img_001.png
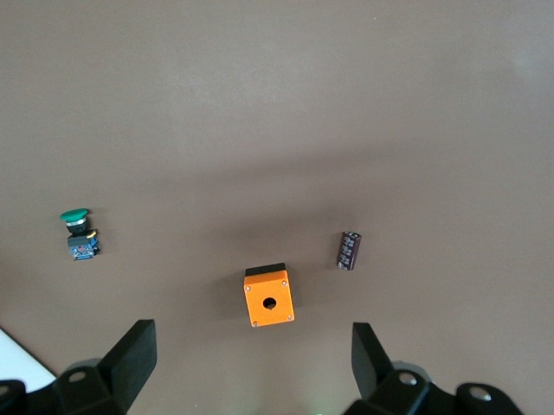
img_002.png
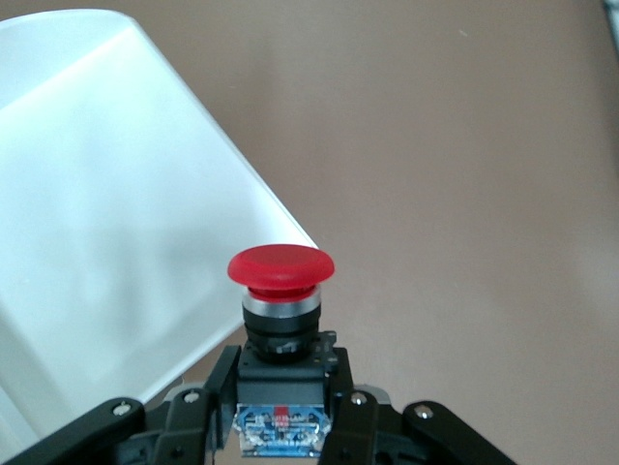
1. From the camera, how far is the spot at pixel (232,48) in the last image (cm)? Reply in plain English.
The depth is 46.9 cm.
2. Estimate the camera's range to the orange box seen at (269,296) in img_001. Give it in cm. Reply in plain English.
Close to 54.2 cm.
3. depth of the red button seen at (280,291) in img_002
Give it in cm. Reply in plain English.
Close to 13.3 cm.
